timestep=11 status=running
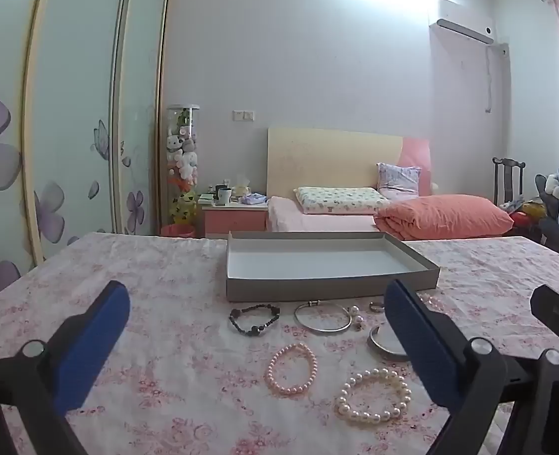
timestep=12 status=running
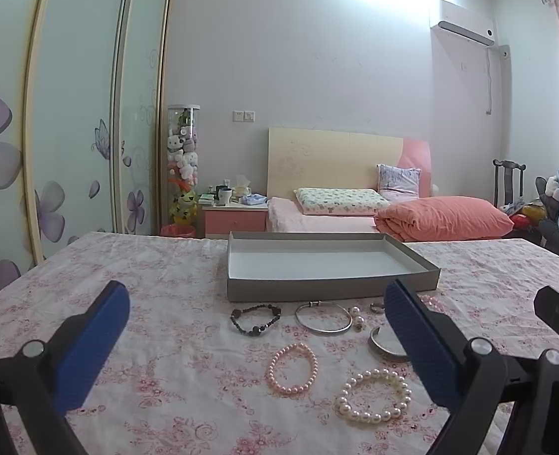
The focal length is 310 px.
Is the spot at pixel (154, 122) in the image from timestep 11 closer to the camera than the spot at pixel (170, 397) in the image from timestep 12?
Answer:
no
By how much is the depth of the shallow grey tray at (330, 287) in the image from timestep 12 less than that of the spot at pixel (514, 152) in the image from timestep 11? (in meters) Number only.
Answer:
2.06
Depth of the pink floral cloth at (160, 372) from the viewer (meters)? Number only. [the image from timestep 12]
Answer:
0.25
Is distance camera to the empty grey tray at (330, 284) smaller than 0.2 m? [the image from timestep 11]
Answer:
no
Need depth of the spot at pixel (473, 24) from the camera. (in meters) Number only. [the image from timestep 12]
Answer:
2.09
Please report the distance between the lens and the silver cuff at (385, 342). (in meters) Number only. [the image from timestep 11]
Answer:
0.31
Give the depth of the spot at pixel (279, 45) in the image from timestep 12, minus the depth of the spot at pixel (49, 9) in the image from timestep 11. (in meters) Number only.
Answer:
1.53
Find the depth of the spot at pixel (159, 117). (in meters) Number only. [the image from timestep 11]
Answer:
2.15
